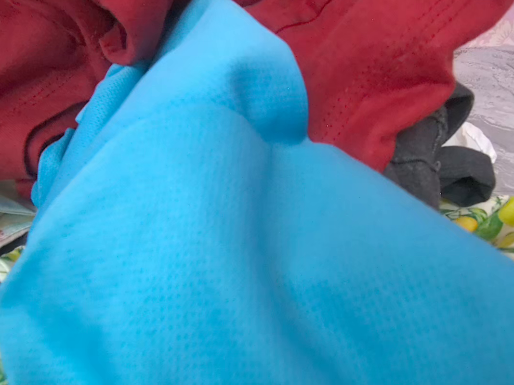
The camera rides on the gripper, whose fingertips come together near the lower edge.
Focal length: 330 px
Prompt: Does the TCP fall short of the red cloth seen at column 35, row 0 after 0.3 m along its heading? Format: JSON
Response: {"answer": false}

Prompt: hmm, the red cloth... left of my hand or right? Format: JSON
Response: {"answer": "left"}

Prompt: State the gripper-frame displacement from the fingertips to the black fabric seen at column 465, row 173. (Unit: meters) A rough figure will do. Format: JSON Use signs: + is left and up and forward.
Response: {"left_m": -0.09, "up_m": 0.02, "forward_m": 0.09}

